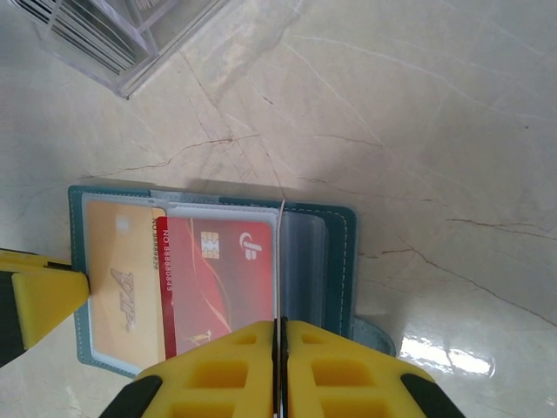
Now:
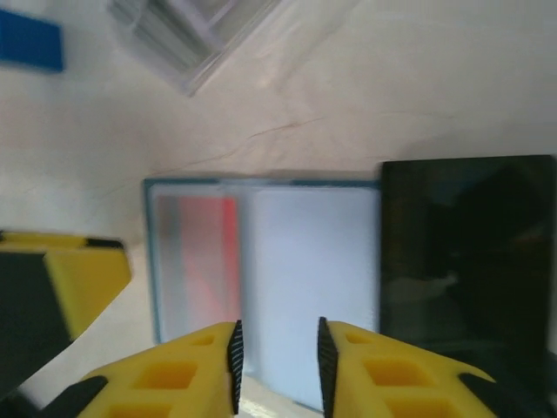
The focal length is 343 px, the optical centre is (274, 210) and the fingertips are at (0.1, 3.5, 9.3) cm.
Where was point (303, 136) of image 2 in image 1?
[238, 151]
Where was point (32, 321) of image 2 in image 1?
out of view
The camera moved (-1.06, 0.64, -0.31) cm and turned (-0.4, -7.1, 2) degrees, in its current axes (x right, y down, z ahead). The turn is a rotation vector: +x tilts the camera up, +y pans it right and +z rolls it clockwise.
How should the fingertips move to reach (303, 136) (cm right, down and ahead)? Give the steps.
Same point in image 1: (238, 151)
Lens distortion: small
Corrected for the turn = (238, 151) rotated by (0.4, 7.1, -2) degrees = (279, 149)
Parallax in x = 279 - 303 = -24 px
Pixels from centre = 279 - 274 = 5 px
Depth = (focal length * move right - pixels from centre * move ahead) / parallax = (343 * (-1.06) - 5 * (-0.31)) / (-24) = (-363.58 - (-1.55)) / (-24) = -362.03 / (-24) = 15.1 cm
Right of the camera = (x - centre x) * depth / focal length = (303 - 274) * 15.1 / 343 = 1.3 cm
Down from the camera = (y - centre y) * depth / focal length = (136 - 210) * 15.1 / 343 = -3.3 cm
Offset = (right, down, depth) - fingertips = (1.3, -3.3, 15.1) - (0.1, 3.5, 9.3) = (1.2, -6.8, 5.8) cm
Is that point where the fingertips would close? no
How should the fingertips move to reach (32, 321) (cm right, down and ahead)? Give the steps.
Same point in image 1: out of view, so can't triangulate
Depth by eye ~ 12.4 cm
Right of the camera ~ -8.9 cm
Down from the camera ~ 4.1 cm
Offset = (right, down, depth) - fingertips = (-8.9, 4.1, 12.4) - (0.1, 3.5, 9.3) = (-9.0, 0.6, 3.1) cm
Is that point where the fingertips would close? no
